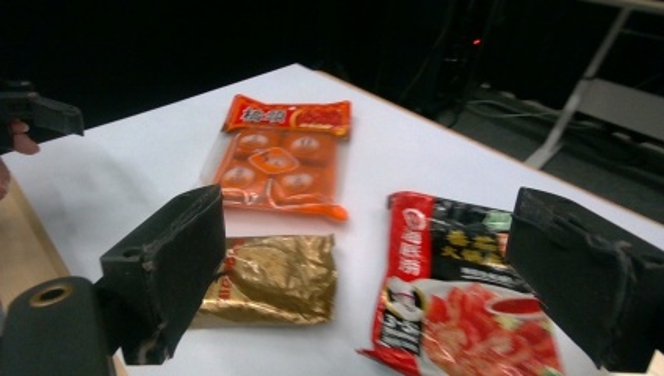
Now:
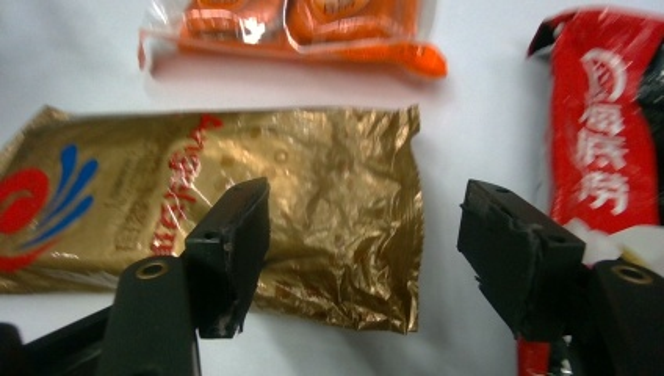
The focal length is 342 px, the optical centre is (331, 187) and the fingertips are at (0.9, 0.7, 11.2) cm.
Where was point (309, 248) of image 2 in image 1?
[288, 296]
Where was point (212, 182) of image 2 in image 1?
[242, 268]
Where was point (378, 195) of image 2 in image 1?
[317, 273]
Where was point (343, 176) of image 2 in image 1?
[301, 265]
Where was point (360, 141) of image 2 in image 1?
[309, 250]
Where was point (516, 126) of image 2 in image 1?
[381, 242]
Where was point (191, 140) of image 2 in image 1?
[231, 250]
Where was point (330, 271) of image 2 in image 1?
[298, 304]
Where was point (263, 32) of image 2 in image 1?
[257, 198]
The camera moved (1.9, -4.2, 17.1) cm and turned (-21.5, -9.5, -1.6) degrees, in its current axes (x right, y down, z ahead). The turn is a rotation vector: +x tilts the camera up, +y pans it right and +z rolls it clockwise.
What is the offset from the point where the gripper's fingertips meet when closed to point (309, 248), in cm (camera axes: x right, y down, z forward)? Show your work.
Match in image 1: (288, 296)
Lens distortion: small
Without the rotation = (288, 296) rotated by (21.5, 9.5, 1.6) degrees = (345, 163)
Shift in y = 163 − 248 = -85 px
Pixels from centre = 163 − 187 = -24 px
Depth = (focal length × move down − pixels from centre × move ahead) ÷ shift = (342 × (-4.2) − (-24) × 17.1) ÷ (-85) = (-1436.4 − (-410.4)) ÷ (-85) = -1026 ÷ (-85) = 12.1 cm
Right of the camera = (x − centre x) × depth ÷ focal length = (309 − 331) × 12.1 ÷ 342 = -0.8 cm
Down from the camera = (y − centre y) × depth ÷ focal length = (248 − 187) × 12.1 ÷ 342 = 2.2 cm
Offset = (right, down, depth) − fingertips = (-0.8, 2.2, 12.1) − (0.9, 0.7, 11.2) = (-1.7, 1.5, 0.9) cm
Between the fingers? maybe
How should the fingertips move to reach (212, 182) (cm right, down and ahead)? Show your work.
Match in image 1: (242, 268)
Lens distortion: small
Without the rotation = (242, 268) rotated by (21.5, 9.5, 1.6) degrees = (302, 136)
Shift in x = 302 − 212 = 90 px
Pixels from centre = 302 − 331 = -29 px
Depth = (focal length × move right − pixels from centre × move ahead) ÷ shift = (342 × 1.9 − (-29) × 17.1) ÷ 90 = (649.8 − (-495.9)) ÷ 90 = 1145.7 ÷ 90 = 12.7 cm
Right of the camera = (x − centre x) × depth ÷ focal length = (212 − 331) × 12.7 ÷ 342 = -4.4 cm
Down from the camera = (y − centre y) × depth ÷ focal length = (182 − 187) × 12.7 ÷ 342 = -0.2 cm
Offset = (right, down, depth) − fingertips = (-4.4, -0.2, 12.7) − (0.9, 0.7, 11.2) = (-5.3, -0.9, 1.5) cm
Between the fingers? no
